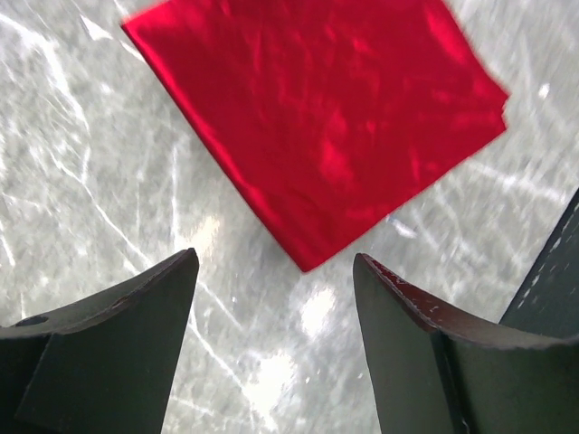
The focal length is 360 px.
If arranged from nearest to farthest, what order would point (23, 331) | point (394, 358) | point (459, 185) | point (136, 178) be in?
point (23, 331) → point (394, 358) → point (136, 178) → point (459, 185)

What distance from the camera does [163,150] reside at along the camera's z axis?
0.285 metres

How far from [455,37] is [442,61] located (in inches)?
1.01

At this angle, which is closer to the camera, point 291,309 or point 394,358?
point 394,358

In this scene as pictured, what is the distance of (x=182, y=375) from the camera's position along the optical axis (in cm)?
28.3

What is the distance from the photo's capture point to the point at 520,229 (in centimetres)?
30.7

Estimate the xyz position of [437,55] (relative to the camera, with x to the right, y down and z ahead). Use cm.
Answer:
(12.8, -14.1, 30.2)

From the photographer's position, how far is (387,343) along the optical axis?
0.101m

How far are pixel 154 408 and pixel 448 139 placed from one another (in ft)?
0.952

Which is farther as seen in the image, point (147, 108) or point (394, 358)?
point (147, 108)

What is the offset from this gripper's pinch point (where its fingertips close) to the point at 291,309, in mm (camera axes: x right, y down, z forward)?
(9, 56, 141)

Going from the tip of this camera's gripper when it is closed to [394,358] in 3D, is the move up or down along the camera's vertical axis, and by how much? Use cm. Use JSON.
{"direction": "down", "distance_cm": 2.0}

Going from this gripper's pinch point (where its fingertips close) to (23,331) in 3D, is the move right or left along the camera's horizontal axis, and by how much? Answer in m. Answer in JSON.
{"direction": "left", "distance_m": 0.044}

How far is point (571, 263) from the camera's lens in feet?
1.011

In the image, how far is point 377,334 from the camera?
113 mm

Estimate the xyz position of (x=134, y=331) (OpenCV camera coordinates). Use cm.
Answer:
(-4.0, 2.9, 9.2)

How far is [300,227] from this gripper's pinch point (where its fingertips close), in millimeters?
141

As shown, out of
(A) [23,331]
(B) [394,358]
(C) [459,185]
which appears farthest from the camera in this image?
(C) [459,185]

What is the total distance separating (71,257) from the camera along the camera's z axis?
278 millimetres

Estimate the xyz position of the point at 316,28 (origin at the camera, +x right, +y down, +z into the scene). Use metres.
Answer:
(0.023, -0.160, 0.295)

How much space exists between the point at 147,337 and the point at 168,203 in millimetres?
198

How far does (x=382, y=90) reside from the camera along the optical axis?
0.297 m

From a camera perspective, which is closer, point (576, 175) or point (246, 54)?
point (246, 54)

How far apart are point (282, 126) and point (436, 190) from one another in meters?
0.141

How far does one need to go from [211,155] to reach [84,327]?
230mm

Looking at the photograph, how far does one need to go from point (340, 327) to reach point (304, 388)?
58 millimetres

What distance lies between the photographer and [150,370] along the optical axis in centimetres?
10.2
